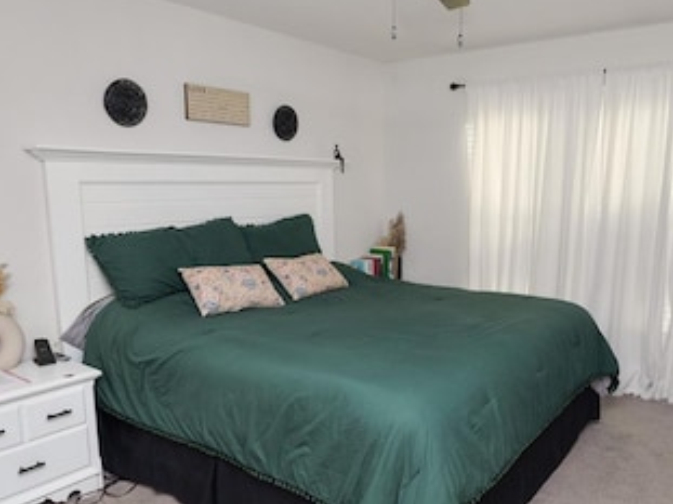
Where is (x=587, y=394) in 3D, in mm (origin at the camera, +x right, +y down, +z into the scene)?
(1419, 804, 3181)

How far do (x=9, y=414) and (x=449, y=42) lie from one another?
11.1 feet

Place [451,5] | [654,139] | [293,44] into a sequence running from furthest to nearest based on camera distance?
[293,44] > [654,139] > [451,5]

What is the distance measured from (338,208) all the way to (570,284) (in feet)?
5.91

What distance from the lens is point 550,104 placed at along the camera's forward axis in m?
3.93

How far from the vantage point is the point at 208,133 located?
3763 mm

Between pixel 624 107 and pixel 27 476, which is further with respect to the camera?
pixel 624 107

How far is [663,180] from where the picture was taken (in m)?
3.51

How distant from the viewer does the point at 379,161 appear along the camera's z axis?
4.98 meters

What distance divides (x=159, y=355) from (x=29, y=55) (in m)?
1.56

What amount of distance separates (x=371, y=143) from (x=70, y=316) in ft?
8.76

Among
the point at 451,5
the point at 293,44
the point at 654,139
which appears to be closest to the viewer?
the point at 451,5

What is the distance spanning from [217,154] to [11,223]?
3.93ft

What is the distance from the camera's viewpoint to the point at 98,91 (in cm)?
325

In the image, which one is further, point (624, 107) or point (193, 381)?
point (624, 107)

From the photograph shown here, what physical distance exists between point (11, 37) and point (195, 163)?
1.06 metres

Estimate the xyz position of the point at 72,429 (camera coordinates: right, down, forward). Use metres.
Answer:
(-1.14, 0.78, 2.72)

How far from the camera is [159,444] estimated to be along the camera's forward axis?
8.92ft

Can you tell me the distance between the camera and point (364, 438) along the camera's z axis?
1919 millimetres

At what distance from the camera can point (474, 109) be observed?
4.33 metres

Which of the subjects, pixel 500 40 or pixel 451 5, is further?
pixel 500 40

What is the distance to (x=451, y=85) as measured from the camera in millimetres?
4473

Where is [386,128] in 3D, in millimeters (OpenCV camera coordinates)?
(440, -1011, 4956)
